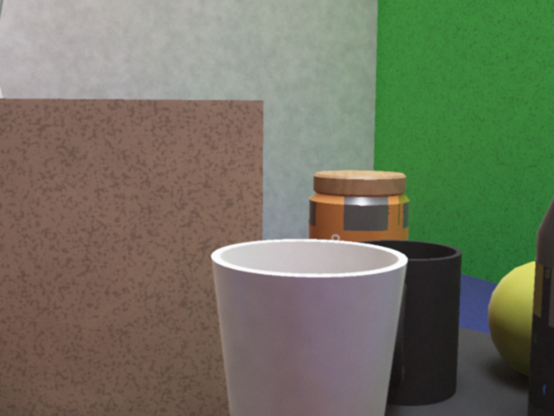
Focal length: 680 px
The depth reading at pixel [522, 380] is 42.9 cm.
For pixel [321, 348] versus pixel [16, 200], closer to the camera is pixel [321, 348].
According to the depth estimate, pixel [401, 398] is 38.6 cm from the camera.
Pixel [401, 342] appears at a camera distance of 34.7 cm.
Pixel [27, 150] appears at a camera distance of 33.9 cm.
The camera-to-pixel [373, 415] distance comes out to 26.2 cm.
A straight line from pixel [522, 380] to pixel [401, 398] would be 9.4 cm long.
